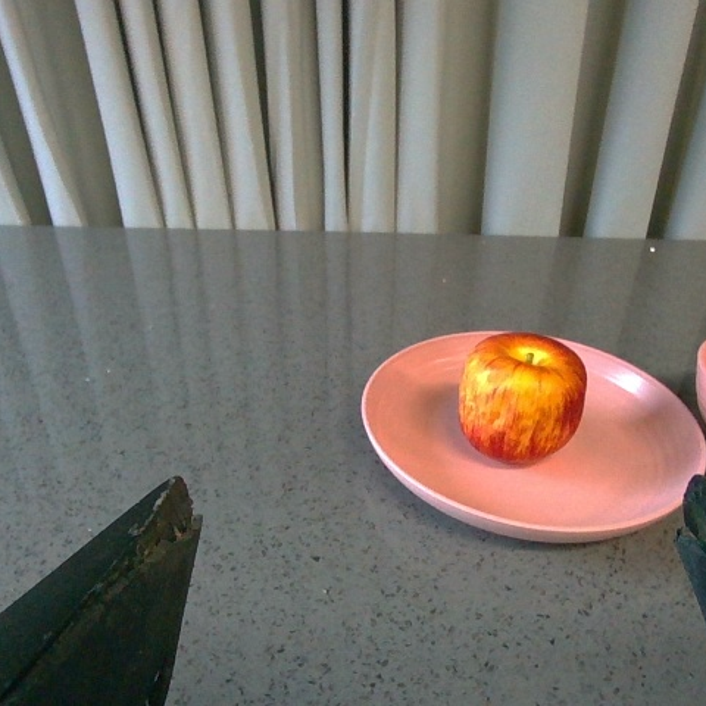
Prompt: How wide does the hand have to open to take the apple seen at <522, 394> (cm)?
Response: 6.5

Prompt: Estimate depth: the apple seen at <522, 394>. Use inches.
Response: 11.8

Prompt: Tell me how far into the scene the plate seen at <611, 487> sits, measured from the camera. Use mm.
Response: 320

